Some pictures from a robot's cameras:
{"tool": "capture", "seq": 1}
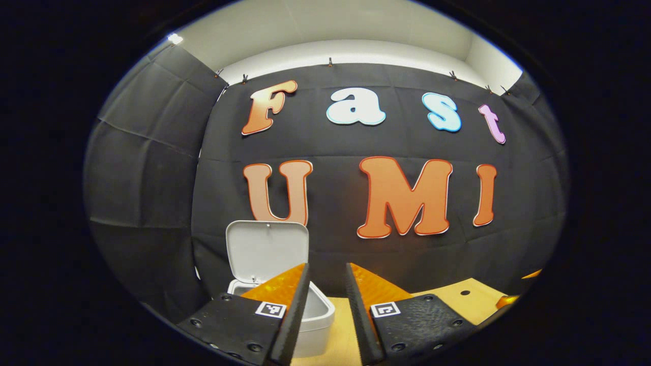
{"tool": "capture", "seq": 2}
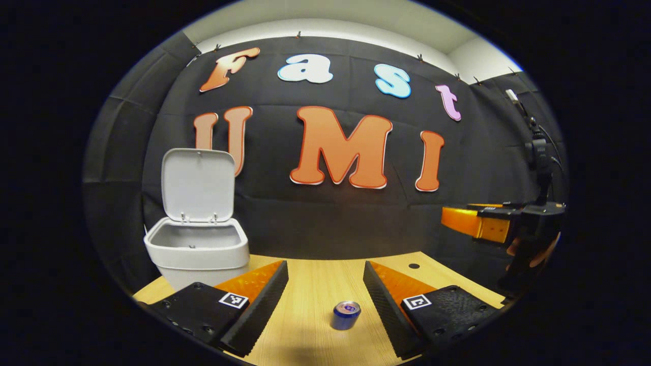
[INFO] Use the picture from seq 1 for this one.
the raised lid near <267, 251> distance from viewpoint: 374 mm
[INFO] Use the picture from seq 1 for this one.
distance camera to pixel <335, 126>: 639 mm
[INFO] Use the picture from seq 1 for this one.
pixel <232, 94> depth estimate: 780 mm
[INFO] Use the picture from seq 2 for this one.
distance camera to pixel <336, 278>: 545 mm
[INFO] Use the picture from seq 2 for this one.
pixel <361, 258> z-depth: 704 mm
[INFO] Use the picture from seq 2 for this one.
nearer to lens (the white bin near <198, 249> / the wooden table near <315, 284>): the white bin
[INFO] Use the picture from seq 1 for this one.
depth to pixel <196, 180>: 666 mm
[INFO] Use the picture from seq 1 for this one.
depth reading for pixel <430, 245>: 522 mm
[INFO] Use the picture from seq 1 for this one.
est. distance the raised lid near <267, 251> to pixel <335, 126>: 577 mm
